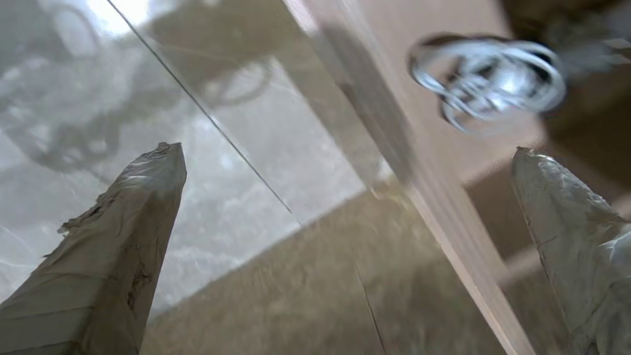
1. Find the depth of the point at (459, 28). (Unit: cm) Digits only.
39.6
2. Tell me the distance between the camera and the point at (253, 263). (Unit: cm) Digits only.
82.1
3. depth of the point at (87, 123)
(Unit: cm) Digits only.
64.8
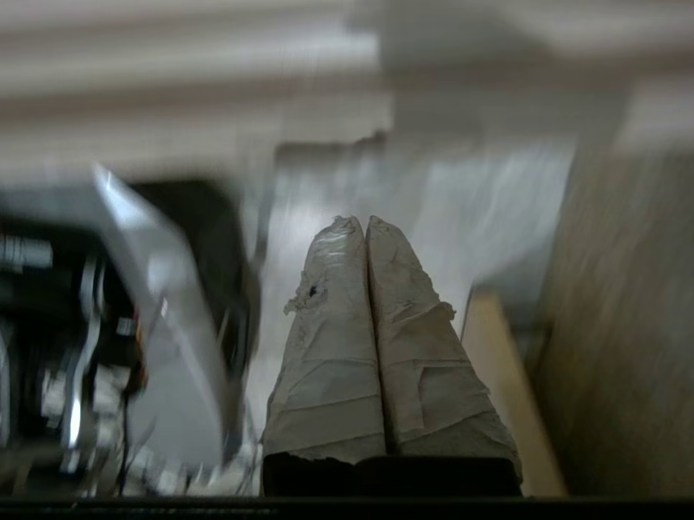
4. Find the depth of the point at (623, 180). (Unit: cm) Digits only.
58.1
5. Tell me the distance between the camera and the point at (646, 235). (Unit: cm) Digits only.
53.9
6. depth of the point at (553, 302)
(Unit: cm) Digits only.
79.8
